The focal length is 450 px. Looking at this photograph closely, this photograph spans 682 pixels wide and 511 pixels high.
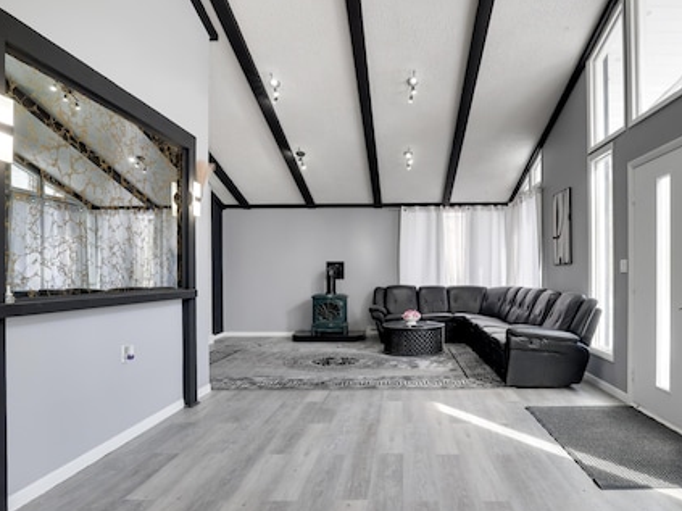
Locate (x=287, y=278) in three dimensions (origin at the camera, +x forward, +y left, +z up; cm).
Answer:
(888, 96, -45)

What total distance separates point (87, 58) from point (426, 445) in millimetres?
3134

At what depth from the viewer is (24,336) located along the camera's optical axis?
2434 mm

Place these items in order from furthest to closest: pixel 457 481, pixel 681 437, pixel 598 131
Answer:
pixel 598 131 → pixel 681 437 → pixel 457 481

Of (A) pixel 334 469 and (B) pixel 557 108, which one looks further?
(B) pixel 557 108

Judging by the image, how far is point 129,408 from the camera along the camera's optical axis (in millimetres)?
3235

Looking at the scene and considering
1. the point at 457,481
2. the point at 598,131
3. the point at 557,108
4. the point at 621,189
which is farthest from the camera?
the point at 557,108

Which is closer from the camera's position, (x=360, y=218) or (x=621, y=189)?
(x=621, y=189)

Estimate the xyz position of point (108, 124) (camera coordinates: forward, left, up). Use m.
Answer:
(3.20, 1.46, 0.83)

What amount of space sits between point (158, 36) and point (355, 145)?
11.6 feet

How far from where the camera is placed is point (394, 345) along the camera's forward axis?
6202 millimetres

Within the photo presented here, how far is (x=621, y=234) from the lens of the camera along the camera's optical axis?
378cm

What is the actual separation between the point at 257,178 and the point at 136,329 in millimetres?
4914

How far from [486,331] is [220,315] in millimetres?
5376

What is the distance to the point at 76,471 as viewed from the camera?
271 cm

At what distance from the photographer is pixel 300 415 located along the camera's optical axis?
3627mm

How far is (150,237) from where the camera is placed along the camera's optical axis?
12.0ft

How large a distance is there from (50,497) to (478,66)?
5.15 m

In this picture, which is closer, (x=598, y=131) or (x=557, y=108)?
(x=598, y=131)

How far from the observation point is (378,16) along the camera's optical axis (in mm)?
4693

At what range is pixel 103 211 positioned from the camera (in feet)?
10.3

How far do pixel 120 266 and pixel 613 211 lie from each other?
4.08 meters

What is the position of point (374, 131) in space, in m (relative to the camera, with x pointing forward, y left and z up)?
(6.49, -0.52, 1.75)
